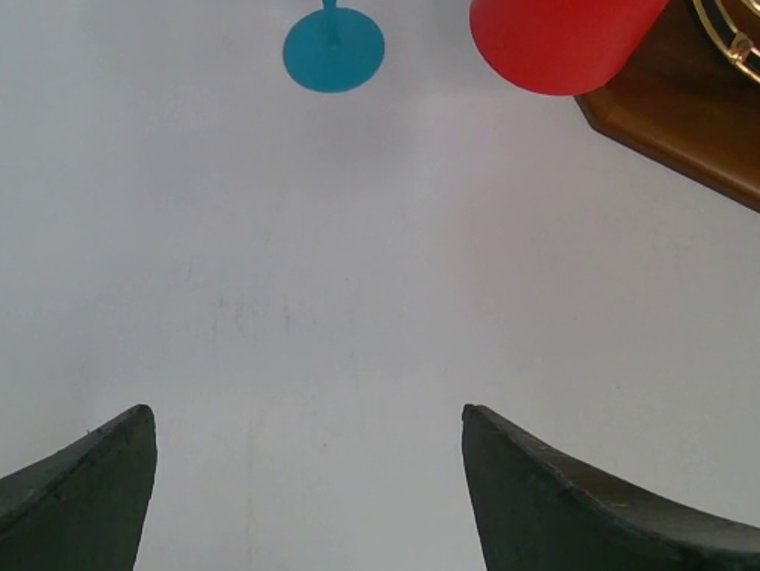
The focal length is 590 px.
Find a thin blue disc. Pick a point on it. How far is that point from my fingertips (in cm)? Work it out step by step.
Where the fingertips would meet: pixel (307, 421), depth ≈ 14.9 cm
Thin blue disc: pixel (333, 55), depth ≈ 42.7 cm
Ahead = object depth - fingertip depth = 42.7 - 14.9 = 27.8 cm
Right of the fingertips ≈ 1.5 cm
Down from the fingertips ≈ -23.2 cm
Total distance = sqrt(ahead^2 + right^2 + down^2) = sqrt(27.8^2 + 1.5^2 + (-23.2)^2) = 36.2 cm
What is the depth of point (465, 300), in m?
0.373
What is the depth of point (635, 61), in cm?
38.8
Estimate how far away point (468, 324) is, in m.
0.369
